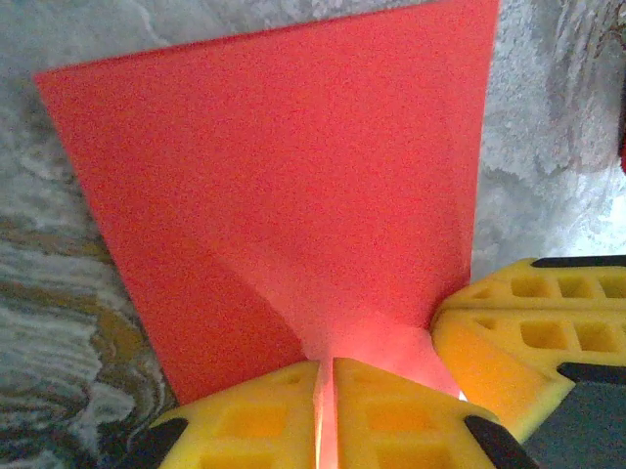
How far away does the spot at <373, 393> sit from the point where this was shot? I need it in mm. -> ~71 mm.
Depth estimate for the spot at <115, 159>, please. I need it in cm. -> ~4.8 cm.
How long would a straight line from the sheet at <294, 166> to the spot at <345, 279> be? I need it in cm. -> ~3.2 cm.
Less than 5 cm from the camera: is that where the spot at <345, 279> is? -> No.
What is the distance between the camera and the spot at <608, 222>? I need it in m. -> ~0.269 m.
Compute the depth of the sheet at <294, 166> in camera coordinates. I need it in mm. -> ~68 mm.
